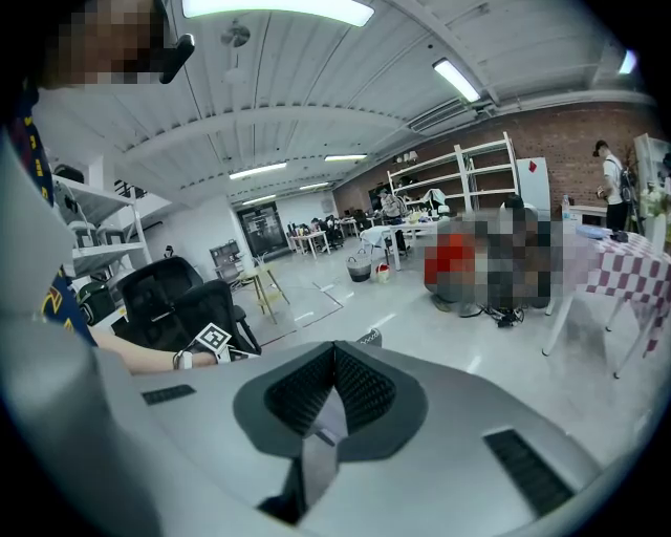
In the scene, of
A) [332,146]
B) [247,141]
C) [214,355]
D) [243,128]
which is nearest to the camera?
[214,355]

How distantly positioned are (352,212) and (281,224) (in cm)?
290.1

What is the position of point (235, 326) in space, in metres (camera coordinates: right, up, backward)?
(-0.494, -0.312, -0.687)

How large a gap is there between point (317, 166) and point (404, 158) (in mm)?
2764

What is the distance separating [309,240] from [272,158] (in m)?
2.534

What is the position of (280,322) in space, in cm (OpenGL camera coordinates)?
(-75.0, -81.2, -207.1)

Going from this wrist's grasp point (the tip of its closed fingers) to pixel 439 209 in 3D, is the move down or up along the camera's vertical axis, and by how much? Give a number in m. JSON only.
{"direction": "up", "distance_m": 0.854}

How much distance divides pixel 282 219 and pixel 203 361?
18.719 ft

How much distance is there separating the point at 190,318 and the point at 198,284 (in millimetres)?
146

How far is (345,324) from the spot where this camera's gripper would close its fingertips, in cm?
174.1

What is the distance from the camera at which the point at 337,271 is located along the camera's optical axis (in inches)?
135.11

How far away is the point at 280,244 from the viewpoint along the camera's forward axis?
551.1cm

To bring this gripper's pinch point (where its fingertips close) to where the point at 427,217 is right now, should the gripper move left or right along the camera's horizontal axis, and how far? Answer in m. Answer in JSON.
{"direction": "right", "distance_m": 1.298}

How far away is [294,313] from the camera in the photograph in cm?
223.6

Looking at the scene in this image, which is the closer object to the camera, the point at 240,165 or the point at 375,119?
the point at 375,119

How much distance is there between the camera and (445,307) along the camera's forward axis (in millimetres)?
1417

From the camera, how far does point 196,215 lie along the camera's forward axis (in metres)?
3.979

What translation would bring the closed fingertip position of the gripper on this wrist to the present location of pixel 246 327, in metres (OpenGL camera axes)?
(-0.611, -0.397, -0.890)

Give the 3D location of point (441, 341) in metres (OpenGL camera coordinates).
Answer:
(0.919, -0.660, -1.124)

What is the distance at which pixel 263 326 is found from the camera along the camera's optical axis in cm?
205.5

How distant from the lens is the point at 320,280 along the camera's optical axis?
317.2cm

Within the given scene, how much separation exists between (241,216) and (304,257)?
2730mm

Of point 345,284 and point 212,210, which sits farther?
point 212,210

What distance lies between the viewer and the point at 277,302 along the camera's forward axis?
8.834ft

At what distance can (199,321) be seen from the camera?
1.746 ft

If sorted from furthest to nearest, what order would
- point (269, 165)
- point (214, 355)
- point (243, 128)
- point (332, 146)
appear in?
point (332, 146)
point (269, 165)
point (243, 128)
point (214, 355)

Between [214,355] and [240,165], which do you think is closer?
[214,355]
